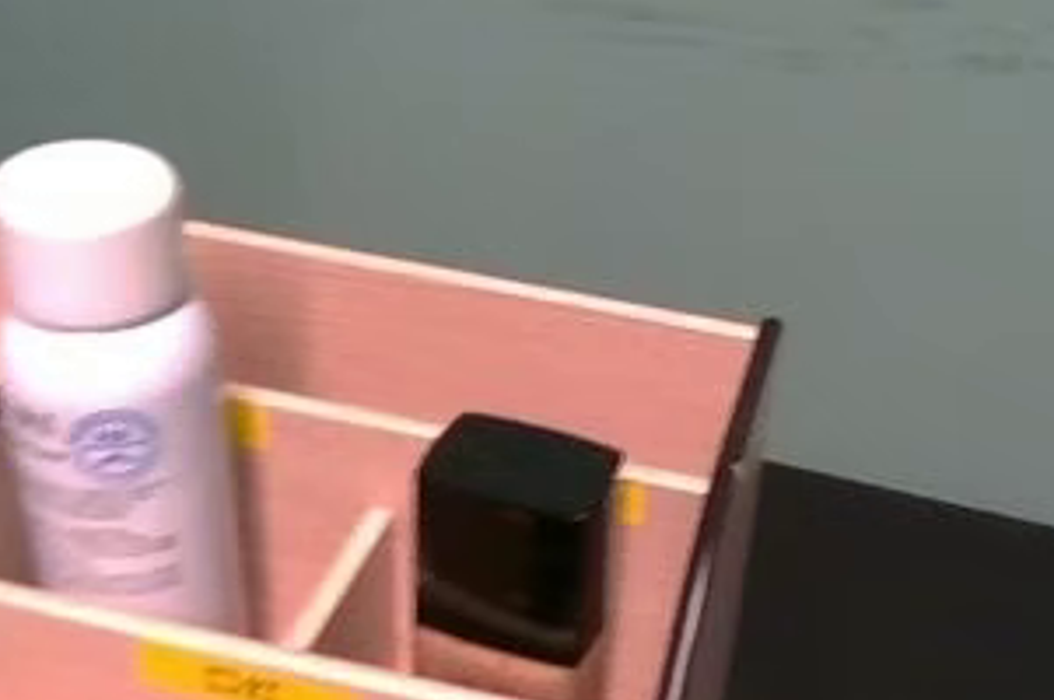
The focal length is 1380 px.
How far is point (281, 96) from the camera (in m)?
0.525
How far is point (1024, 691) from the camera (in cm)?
44.8
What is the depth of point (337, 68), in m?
0.513
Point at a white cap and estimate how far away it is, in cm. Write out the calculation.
Location: (89, 239)
Edges: (87, 141), (87, 327)
Size in the image = 327 − 141 = 186 px
Physical size ≈ 3.8 cm
Distance = focal length × physical size ÷ size in the image = 1380 × 3.8 ÷ 186 = 28.2 cm
